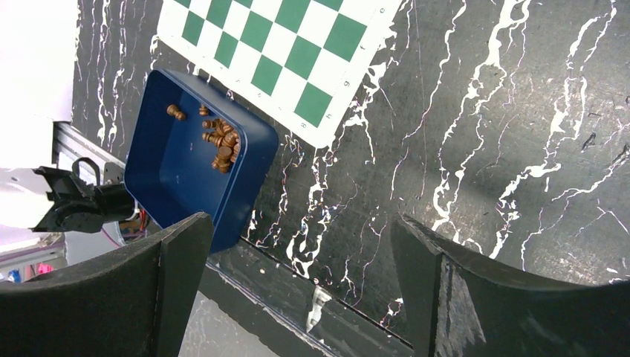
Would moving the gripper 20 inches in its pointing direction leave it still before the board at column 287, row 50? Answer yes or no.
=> no
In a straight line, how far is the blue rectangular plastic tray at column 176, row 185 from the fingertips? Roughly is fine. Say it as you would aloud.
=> fifteen inches
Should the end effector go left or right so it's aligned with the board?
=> left
